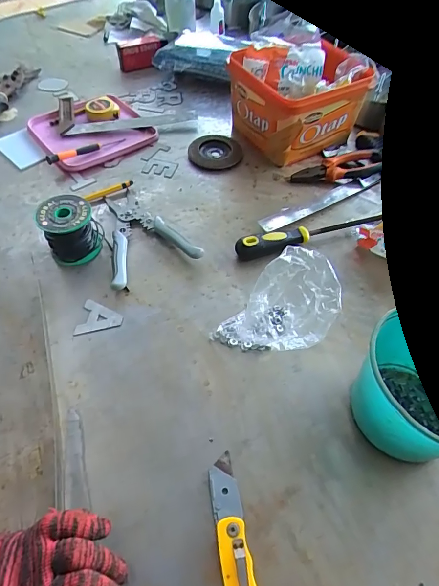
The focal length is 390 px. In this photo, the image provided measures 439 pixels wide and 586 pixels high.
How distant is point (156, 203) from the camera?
2.021ft

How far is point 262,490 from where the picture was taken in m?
0.37

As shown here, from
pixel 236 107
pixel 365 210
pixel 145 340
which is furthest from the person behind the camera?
pixel 236 107

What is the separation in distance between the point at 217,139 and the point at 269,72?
14.1 centimetres

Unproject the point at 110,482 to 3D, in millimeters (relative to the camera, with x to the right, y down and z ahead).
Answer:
(-106, 183, 374)

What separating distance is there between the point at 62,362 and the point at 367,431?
0.34 metres

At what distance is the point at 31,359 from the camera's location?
0.45 metres

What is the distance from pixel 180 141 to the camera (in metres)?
0.72

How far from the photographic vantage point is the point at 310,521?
14.14 inches

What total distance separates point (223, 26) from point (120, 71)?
1.156 ft

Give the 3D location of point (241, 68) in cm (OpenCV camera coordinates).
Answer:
(3.8, -38.3, 65.9)

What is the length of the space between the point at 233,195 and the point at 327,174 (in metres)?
0.16

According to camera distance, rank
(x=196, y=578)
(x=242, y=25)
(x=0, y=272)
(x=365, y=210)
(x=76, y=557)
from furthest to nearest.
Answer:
(x=242, y=25) > (x=365, y=210) > (x=0, y=272) > (x=196, y=578) > (x=76, y=557)

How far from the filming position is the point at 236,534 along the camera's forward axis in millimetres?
342

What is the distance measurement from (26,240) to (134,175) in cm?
20.9

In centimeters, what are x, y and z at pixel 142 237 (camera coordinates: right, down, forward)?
(-11.4, -8.2, 57.1)

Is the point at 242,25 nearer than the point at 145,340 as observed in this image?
No

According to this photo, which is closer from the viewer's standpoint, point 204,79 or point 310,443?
point 310,443

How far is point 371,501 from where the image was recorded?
37.1 cm

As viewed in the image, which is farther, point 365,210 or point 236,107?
point 236,107

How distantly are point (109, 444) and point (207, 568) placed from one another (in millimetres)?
144

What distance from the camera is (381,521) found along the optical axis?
1.185 ft

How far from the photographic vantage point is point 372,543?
0.35 meters
